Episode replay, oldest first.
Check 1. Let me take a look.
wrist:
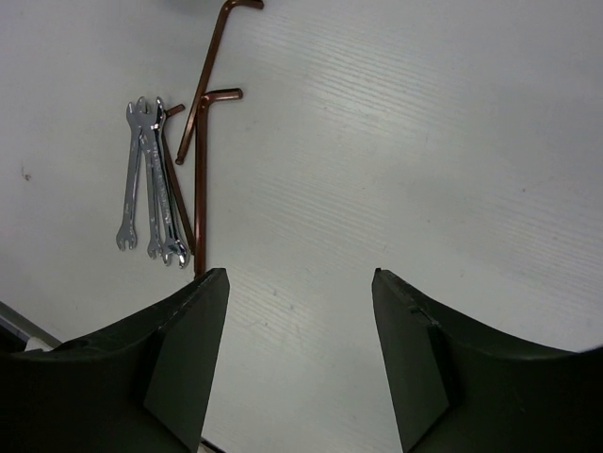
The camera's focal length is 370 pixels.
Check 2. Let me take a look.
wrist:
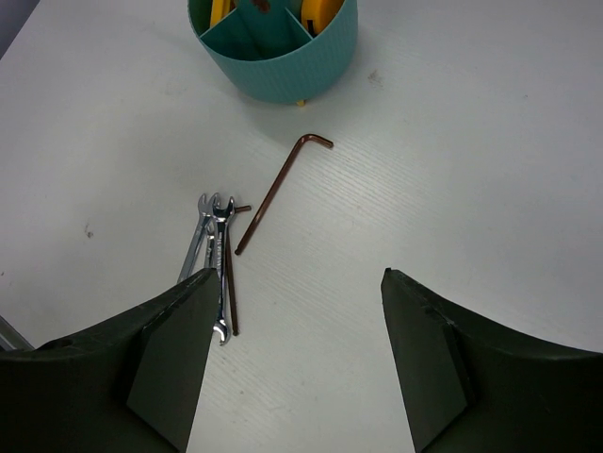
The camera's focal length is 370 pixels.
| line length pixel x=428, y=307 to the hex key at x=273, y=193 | 28.8 cm |
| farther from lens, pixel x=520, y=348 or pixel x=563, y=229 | pixel x=563, y=229 |
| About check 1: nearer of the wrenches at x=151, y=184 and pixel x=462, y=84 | pixel x=462, y=84 |
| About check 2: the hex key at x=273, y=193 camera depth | 37.5 cm |
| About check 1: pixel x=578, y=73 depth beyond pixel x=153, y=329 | 14.5 cm |
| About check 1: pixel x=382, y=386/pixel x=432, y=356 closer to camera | pixel x=432, y=356 |
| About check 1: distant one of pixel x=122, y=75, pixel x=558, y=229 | pixel x=122, y=75 |
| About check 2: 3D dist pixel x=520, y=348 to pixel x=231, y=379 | 32.7 cm |
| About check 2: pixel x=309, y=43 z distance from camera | 29.5 cm |
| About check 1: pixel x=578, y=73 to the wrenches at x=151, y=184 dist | 32.5 cm |
